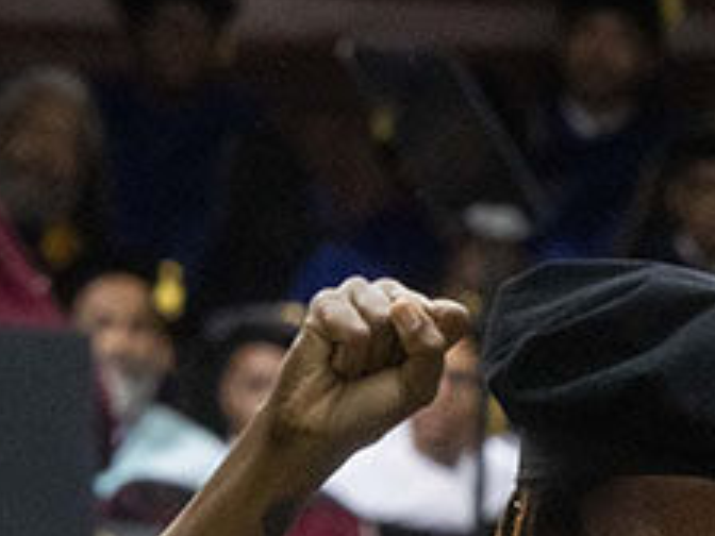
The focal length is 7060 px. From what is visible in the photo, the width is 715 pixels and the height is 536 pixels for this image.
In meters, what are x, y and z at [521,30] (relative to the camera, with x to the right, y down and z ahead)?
(0.45, -0.66, 19.50)

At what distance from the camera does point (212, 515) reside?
468cm

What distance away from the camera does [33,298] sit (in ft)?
46.2

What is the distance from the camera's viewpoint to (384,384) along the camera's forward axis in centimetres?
465

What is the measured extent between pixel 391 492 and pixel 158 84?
3.38 meters

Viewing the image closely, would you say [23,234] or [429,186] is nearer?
[429,186]

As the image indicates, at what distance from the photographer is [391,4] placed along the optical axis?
771 inches

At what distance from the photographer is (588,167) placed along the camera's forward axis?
17949 mm

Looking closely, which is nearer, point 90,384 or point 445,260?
point 90,384

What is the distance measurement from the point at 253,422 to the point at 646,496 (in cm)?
27

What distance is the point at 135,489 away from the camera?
14.2 meters

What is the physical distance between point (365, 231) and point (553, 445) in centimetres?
1320

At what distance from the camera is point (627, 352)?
4740 millimetres

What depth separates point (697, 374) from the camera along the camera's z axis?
15.3 feet

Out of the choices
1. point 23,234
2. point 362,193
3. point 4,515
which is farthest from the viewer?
point 362,193

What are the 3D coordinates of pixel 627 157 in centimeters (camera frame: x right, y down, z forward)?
(69, -28, 1799)

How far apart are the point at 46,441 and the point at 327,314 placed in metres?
6.91

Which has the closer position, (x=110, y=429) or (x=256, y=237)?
(x=110, y=429)

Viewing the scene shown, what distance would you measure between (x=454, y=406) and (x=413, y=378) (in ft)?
33.6

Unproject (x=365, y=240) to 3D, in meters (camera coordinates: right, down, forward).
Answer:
(0.02, -0.07, 17.88)

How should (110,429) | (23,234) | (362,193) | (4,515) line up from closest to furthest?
1. (4,515)
2. (110,429)
3. (23,234)
4. (362,193)

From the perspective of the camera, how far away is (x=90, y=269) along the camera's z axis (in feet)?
53.6

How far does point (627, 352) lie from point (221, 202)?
13.0 meters
